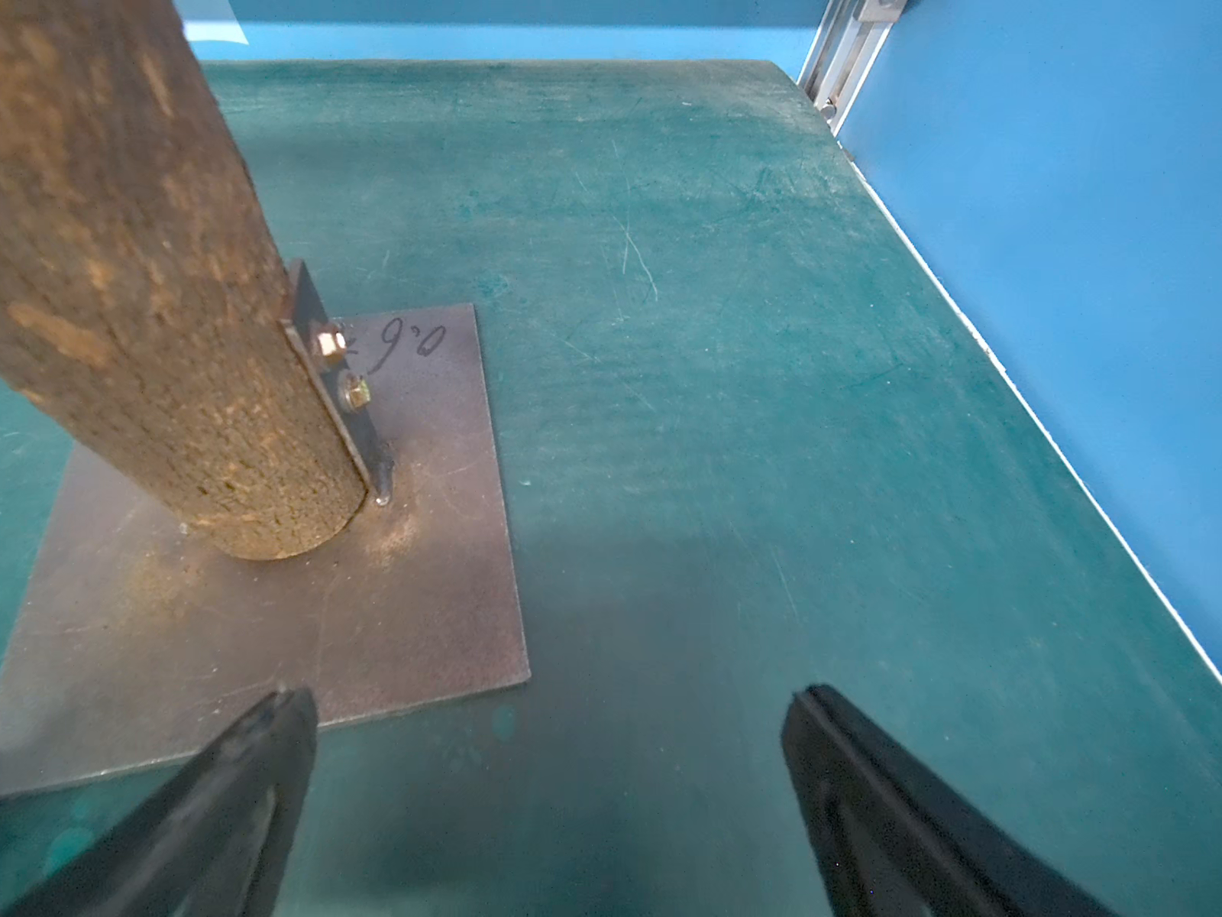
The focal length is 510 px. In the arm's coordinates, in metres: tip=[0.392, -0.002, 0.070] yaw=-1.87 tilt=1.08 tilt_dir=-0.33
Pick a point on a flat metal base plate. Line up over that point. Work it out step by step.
Flat metal base plate: at (282, 620)
Spot straight below the gripper: (525, 772)
Gap right in the image ~ -0.077 m
Gap up in the image ~ 0.037 m
Image right, in the arm's axes = (cos(yaw), sin(yaw)) = (cos(-1.87), sin(-1.87)) = (-0.295, -0.956)
Image up, in the arm's axes = (-sin(yaw), cos(yaw)) = (0.956, -0.295)
Move = gap right * image right + gap up * image up = -0.077 * (-0.295, -0.956) + 0.037 * (0.956, -0.295) = (0.058, 0.063) m
New position = tip + move = (0.392, -0.002) + (0.058, 0.063) = (0.450, 0.061) m
Length of the move = sqrt(0.058**2 + 0.063**2) = 0.086 m
Lined up before the move (within 0.02 m)? 0.086 >= 0.02, so no
